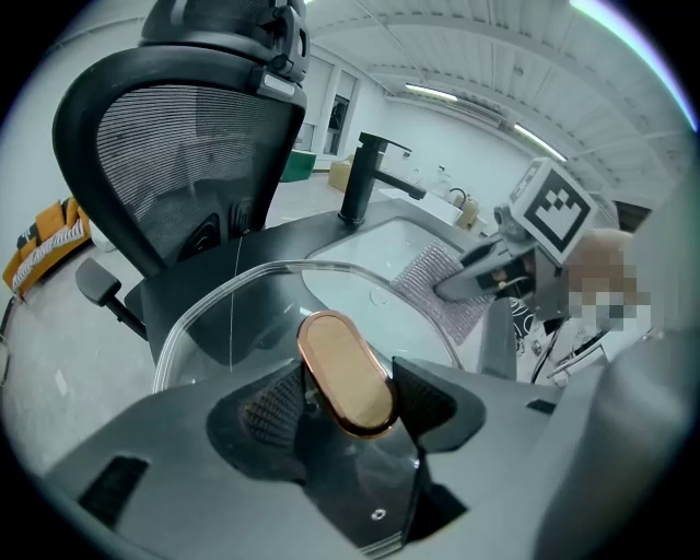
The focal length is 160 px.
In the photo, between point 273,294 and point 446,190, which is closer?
point 273,294

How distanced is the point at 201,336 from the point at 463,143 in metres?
5.118

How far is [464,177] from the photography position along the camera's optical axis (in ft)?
10.378

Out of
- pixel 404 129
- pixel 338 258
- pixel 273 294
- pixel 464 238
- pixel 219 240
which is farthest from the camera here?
pixel 404 129

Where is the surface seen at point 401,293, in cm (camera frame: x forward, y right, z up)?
(22.0, 7.2, -2.0)

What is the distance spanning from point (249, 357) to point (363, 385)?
0.371 feet

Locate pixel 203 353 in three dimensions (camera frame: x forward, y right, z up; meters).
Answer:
(0.116, -0.134, -0.069)

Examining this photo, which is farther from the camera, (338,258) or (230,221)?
(230,221)

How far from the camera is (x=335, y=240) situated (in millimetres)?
299

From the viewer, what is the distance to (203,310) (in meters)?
0.138

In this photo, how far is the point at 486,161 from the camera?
268.1 cm

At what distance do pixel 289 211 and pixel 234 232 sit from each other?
5.628 ft

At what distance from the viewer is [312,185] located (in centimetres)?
276.2

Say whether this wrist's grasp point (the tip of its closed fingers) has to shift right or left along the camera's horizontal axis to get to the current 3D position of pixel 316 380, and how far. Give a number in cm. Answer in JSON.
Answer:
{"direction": "left", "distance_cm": 2.8}

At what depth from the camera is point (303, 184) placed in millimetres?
2715

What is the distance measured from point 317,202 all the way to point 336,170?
1.017 m

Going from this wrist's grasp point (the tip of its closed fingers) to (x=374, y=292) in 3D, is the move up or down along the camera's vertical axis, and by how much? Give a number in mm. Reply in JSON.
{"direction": "up", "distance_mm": 36}

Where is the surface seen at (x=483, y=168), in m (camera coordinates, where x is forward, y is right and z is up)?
(2.796, 3.165, 2.598)

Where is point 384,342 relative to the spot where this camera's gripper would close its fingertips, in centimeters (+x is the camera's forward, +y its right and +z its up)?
(6.3, 3.1, -1.7)

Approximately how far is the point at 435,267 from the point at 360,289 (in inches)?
4.09

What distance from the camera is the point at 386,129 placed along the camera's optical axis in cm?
362.0

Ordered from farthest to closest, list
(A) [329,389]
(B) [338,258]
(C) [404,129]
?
1. (C) [404,129]
2. (B) [338,258]
3. (A) [329,389]

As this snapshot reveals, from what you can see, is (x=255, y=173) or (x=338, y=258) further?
(x=255, y=173)

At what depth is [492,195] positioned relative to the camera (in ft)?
9.592

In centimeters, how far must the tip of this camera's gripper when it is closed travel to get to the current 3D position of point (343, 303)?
9.3

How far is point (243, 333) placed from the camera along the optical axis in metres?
0.142

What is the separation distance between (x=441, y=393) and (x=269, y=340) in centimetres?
14.7
